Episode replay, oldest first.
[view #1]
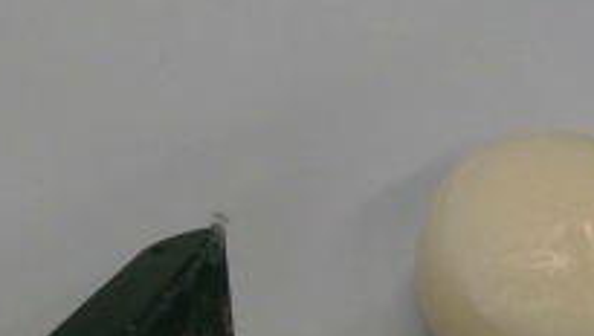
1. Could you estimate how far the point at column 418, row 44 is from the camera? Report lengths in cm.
Around 22.5 centimetres.
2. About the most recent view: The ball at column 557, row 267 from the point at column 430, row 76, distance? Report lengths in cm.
Around 10.1 centimetres, point to point.
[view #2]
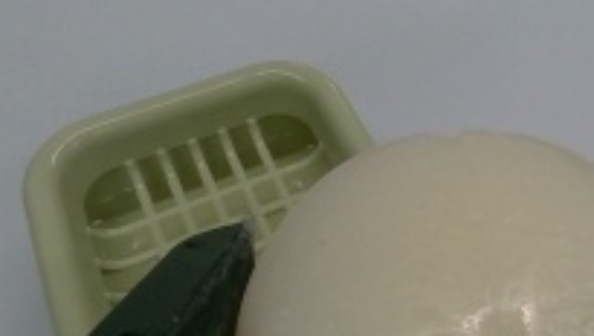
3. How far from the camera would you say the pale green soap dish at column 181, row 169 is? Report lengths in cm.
Its depth is about 18.8 centimetres.
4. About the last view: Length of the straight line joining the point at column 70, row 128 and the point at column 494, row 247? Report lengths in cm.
About 13.3 centimetres, straight-line.
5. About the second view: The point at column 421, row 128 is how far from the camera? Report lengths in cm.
Depth: 20.8 centimetres.
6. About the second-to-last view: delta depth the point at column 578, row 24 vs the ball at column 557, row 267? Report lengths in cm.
The point at column 578, row 24 sits 9.7 centimetres further back.
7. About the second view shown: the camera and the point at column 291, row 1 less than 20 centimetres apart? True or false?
False
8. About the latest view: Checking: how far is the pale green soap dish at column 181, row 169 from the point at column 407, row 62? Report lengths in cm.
~8.9 centimetres
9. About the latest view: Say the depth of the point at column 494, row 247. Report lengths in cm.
It's roughly 7.2 centimetres from the lens.
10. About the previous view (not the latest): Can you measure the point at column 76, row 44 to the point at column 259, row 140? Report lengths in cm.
They're about 7.7 centimetres apart.
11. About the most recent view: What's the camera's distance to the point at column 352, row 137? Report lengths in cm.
It's about 17.0 centimetres away.
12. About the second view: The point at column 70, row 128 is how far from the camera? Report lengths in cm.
The camera is 17.6 centimetres from the point at column 70, row 128.
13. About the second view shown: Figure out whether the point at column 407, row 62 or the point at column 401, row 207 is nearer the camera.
The closer one is the point at column 401, row 207.
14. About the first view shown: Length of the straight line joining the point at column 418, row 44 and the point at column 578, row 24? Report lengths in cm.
~6.2 centimetres
